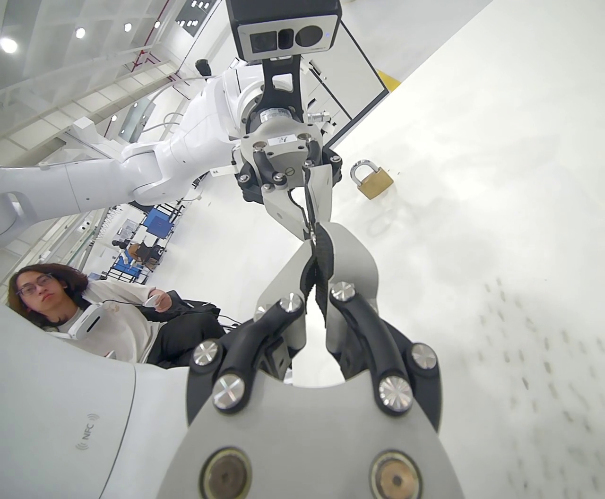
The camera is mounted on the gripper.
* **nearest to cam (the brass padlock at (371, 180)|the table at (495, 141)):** The table
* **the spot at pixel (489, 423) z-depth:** 14.2 cm
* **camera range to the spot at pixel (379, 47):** 247.3 cm
